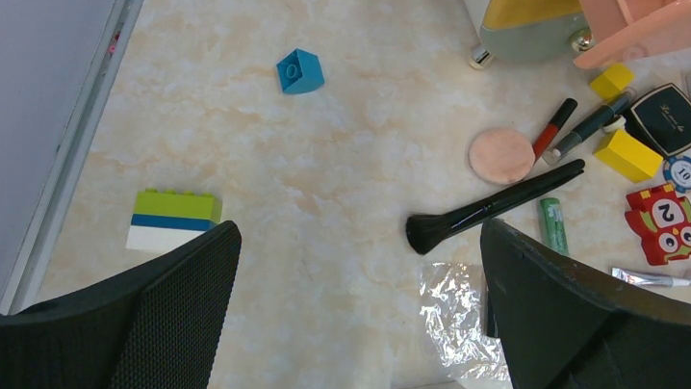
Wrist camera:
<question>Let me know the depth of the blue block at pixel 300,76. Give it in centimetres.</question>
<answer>39.3 cm</answer>
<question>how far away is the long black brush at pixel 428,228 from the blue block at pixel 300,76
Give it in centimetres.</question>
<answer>18.4 cm</answer>
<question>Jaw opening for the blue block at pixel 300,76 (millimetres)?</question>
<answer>42 mm</answer>
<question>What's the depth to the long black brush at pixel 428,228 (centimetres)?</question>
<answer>36.8 cm</answer>
